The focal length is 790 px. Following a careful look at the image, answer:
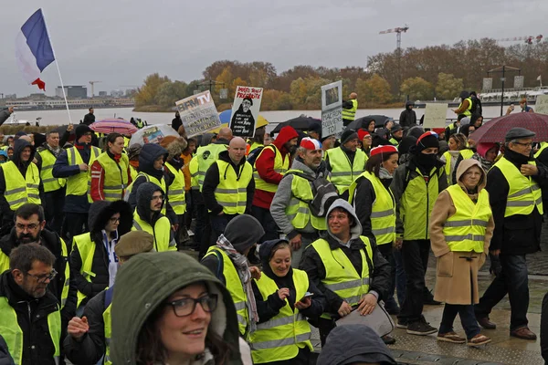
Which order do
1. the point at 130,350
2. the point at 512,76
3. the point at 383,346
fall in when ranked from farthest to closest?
the point at 512,76 → the point at 383,346 → the point at 130,350

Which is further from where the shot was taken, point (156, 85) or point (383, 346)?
point (156, 85)

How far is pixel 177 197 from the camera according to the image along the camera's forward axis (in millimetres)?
11031

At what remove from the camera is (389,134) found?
52.7ft

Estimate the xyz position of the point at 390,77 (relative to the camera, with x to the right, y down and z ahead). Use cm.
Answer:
(731, -662, 4975)

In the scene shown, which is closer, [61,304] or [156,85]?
[61,304]

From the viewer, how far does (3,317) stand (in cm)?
525

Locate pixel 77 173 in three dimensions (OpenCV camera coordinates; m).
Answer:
(-2.77, -0.12, 11.14)

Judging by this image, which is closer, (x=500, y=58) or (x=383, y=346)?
(x=383, y=346)

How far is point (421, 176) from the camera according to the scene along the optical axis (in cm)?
818

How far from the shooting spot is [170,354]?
2.42 meters

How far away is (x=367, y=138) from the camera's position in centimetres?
1284

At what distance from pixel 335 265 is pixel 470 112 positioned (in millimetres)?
12930

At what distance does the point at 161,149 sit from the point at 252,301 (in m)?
4.25

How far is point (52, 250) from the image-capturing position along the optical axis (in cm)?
646

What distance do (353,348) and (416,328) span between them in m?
4.83

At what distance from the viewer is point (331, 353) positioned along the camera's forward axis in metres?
3.26

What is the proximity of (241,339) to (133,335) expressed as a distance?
734mm

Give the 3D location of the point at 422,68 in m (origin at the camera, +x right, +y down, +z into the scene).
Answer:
(9.47, -7.26, 50.56)

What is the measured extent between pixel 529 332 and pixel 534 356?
0.50 metres

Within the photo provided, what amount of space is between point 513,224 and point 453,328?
4.01ft

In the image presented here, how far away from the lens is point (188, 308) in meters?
2.39

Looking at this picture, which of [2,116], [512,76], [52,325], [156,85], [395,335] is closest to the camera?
[52,325]
